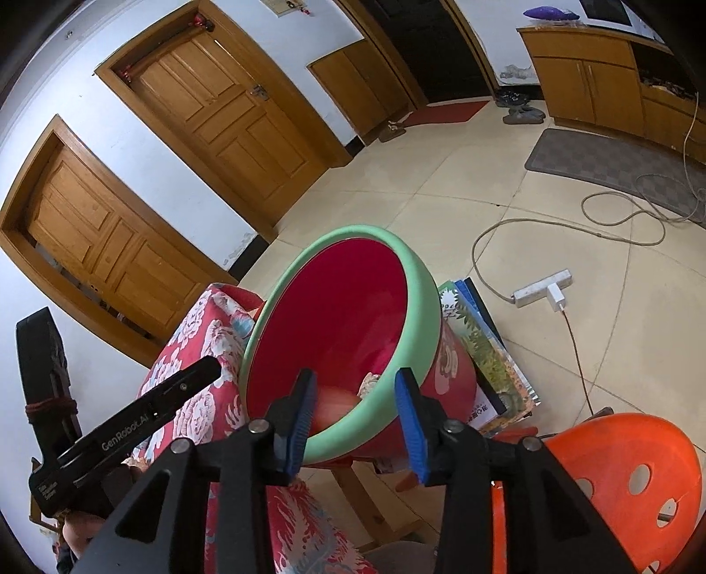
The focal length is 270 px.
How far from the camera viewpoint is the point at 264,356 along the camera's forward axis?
1.105 feet

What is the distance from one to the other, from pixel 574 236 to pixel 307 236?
1.411 metres

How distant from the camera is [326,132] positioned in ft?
5.873

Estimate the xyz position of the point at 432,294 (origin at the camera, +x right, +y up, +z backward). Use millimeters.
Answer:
(59, 9, -197)

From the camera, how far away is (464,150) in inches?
47.96

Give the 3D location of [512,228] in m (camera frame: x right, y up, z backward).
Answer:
(0.546, 0.272, -0.794)

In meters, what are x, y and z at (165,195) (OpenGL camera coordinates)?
(-1.209, 0.714, -1.319)

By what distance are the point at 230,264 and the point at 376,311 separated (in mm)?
1695

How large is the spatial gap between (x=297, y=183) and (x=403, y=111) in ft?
4.079

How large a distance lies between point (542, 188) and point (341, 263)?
0.970 m

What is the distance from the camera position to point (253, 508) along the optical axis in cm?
4.8

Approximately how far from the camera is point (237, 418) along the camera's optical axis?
21.4 centimetres

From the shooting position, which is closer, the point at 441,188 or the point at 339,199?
the point at 441,188

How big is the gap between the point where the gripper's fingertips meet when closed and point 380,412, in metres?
0.049

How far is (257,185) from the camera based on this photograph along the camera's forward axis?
6.137ft

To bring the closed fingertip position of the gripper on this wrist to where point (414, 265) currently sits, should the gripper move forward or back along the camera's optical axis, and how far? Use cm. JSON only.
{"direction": "forward", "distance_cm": 7.4}

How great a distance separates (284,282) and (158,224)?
1632 millimetres

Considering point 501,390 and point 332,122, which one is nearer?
point 501,390

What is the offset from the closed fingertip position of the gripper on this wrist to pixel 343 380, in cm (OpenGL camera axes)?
(-1.8, -8.4, -30.8)

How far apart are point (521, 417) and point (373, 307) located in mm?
268

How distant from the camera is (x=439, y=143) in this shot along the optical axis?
1.409m

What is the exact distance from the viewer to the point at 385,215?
1.264 metres

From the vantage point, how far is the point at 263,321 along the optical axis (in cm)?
34.4

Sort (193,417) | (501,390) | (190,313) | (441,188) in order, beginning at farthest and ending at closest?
(441,188)
(190,313)
(501,390)
(193,417)

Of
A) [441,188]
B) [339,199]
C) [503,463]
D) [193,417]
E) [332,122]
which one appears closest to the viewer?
[503,463]

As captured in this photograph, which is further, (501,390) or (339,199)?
(339,199)

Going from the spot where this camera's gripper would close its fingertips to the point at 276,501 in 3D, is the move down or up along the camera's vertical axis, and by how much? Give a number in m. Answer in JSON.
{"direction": "down", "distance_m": 0.107}
